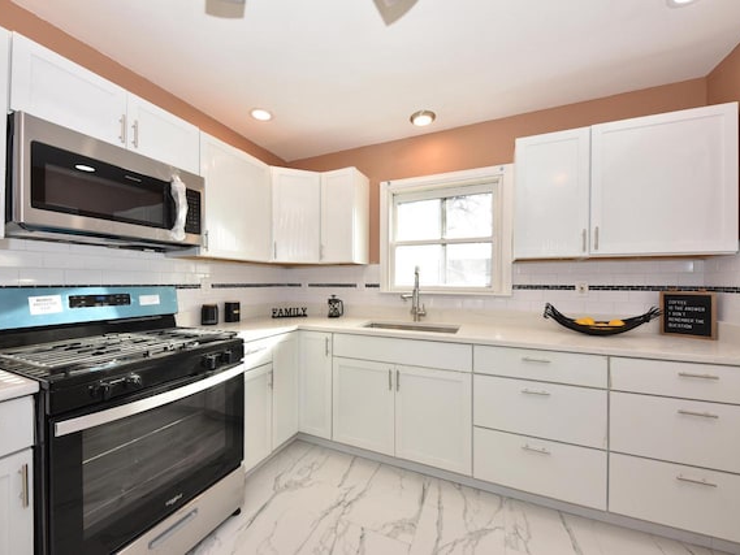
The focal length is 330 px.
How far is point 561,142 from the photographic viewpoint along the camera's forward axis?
6.70ft

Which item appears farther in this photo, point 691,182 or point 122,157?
point 691,182

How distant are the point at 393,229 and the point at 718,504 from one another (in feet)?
7.93

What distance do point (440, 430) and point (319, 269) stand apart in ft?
5.81

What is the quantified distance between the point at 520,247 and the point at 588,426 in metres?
1.07

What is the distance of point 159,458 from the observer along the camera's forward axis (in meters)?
1.32

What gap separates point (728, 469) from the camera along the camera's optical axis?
149 cm

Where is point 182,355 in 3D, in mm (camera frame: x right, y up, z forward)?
(-817, -340, 1403)

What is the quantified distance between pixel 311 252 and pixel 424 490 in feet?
6.07

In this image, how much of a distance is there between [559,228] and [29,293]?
2796mm

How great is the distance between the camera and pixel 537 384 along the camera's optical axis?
1.79 meters

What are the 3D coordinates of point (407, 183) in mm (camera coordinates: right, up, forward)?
(312, 787, 2775)

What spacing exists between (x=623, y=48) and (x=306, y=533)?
2.98m

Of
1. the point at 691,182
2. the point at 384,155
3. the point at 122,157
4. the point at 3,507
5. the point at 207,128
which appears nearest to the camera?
the point at 3,507

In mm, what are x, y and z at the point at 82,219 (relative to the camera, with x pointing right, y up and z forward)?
(-1200, 244, 1332)

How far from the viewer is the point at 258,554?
147 centimetres

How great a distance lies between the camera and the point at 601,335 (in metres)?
1.97

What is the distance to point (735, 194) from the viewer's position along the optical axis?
5.69 feet

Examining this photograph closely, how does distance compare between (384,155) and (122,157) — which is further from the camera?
(384,155)

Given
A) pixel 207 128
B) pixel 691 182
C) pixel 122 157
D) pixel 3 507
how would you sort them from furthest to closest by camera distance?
pixel 207 128, pixel 691 182, pixel 122 157, pixel 3 507

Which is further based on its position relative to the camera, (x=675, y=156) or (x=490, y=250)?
(x=490, y=250)

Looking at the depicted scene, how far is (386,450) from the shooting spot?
2.15m

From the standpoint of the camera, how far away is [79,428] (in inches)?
41.5
